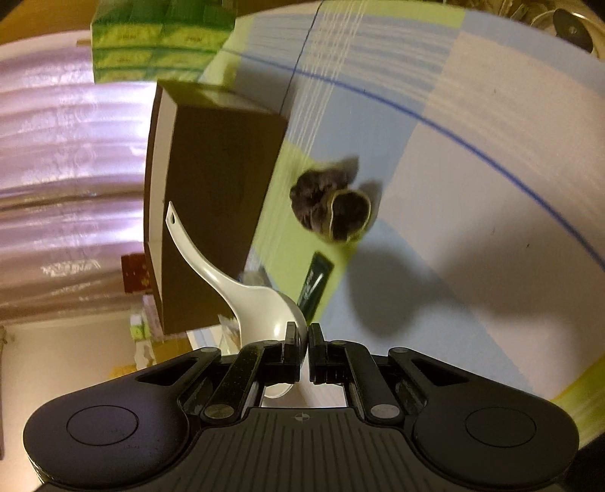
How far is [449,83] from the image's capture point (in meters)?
0.13

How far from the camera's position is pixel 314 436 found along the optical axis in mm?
49

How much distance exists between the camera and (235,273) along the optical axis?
38.7 centimetres

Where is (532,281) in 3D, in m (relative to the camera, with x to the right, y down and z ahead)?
(0.119, 0.010, 0.110)

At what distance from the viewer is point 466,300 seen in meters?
0.14

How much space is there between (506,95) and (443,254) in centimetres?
10.4

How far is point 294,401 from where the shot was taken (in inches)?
12.45

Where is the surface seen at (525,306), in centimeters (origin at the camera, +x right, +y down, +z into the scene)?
(11.7, 2.4, 11.4)

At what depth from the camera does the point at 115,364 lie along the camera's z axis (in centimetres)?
161.1

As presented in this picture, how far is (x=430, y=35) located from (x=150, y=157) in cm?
46.4

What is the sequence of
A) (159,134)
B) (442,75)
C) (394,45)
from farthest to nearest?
(159,134)
(394,45)
(442,75)

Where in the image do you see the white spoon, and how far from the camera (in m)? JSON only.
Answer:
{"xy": [242, 287], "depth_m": 0.162}

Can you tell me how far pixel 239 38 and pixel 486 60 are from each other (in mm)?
412

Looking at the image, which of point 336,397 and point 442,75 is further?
point 336,397

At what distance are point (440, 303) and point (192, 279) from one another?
0.30 metres

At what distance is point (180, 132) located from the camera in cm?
22.0

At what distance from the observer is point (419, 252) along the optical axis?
0.17 meters

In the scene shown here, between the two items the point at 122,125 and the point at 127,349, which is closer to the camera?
the point at 122,125
